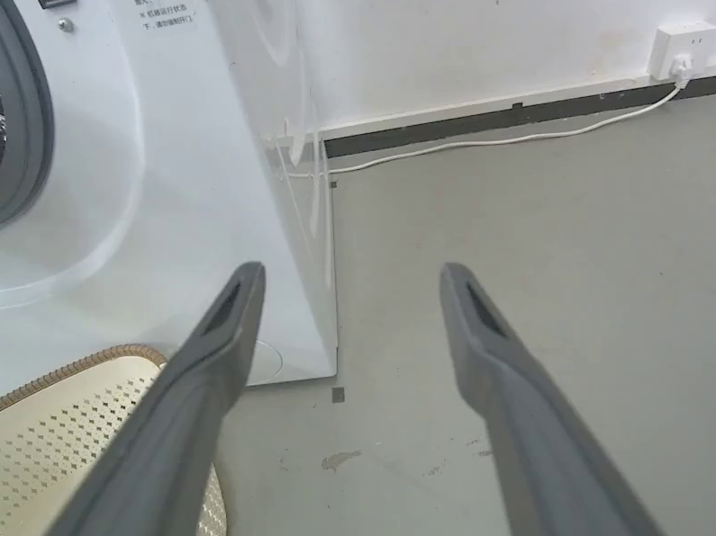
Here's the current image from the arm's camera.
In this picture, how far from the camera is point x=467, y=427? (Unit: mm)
524 mm
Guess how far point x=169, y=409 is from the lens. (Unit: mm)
70 mm
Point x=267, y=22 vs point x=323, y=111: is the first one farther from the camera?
no
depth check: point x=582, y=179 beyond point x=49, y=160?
yes
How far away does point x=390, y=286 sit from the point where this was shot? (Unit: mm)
688 mm
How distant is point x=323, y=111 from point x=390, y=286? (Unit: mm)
411 mm
